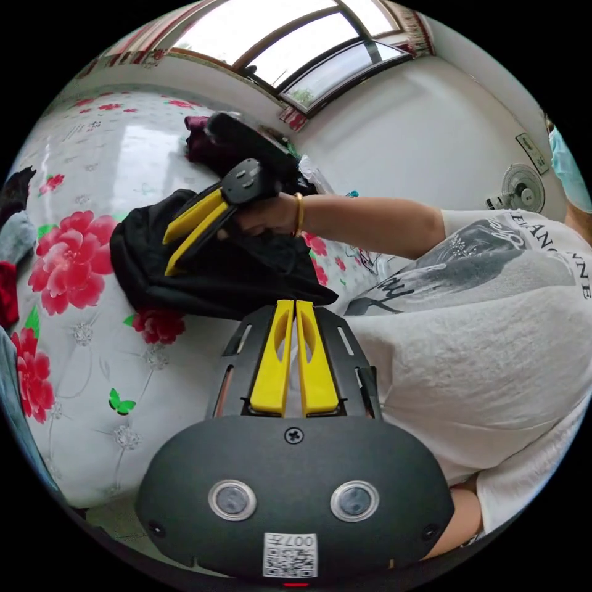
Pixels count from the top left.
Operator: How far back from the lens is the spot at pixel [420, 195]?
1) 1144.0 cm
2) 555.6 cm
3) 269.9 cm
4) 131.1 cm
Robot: 4) 131.1 cm
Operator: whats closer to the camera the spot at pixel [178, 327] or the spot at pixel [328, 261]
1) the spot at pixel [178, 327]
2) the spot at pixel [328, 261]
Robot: 1) the spot at pixel [178, 327]
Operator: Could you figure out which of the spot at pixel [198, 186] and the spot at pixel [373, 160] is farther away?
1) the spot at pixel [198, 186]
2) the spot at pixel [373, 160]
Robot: 2) the spot at pixel [373, 160]
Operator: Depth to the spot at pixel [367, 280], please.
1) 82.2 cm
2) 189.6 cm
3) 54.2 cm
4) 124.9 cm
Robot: 4) 124.9 cm
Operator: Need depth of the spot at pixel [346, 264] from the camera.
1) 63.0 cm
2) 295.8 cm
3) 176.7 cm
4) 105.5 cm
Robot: 4) 105.5 cm
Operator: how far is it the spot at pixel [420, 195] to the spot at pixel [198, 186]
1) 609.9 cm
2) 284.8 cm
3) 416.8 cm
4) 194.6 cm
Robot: 4) 194.6 cm
